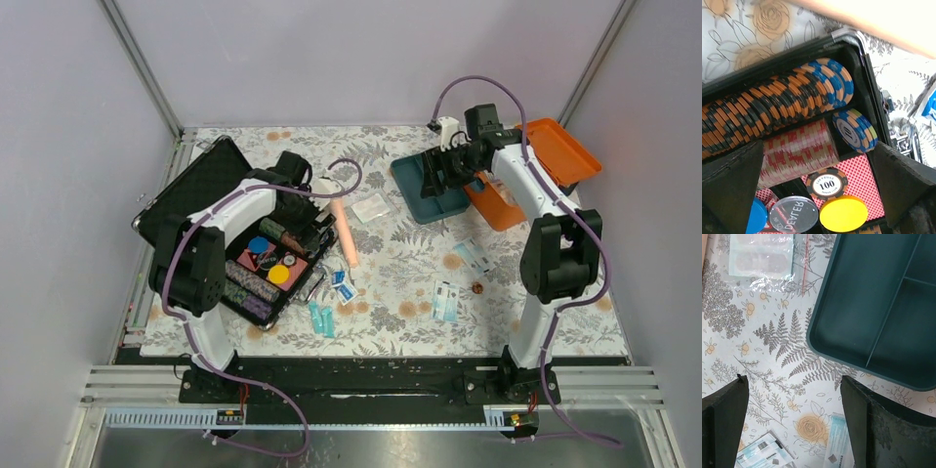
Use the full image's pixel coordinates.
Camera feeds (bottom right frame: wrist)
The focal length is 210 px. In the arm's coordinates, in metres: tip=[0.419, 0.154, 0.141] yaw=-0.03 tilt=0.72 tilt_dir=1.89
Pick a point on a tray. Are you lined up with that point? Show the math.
Tray: pixel (899, 307)
Spot straight below the gripper: (822, 349)
Gap right in the image: about 0.084 m
Gap up in the image: about 0.050 m
Image right, in the arm's axes = (cos(yaw), sin(yaw)) = (cos(-0.03), sin(-0.03)) = (1.000, -0.030)
Image up, in the arm's axes = (-sin(yaw), cos(yaw)) = (0.030, 1.000)
Move = gap right * image right + gap up * image up = 0.084 * (1.000, -0.030) + 0.050 * (0.030, 1.000) = (0.086, 0.047) m
New position = tip + move = (0.419, 0.154) + (0.086, 0.047) = (0.505, 0.201) m
Length of the move = sqrt(0.086^2 + 0.047^2) = 0.098 m
Lined up (within 0.02 m)? 0.098 >= 0.02, so no
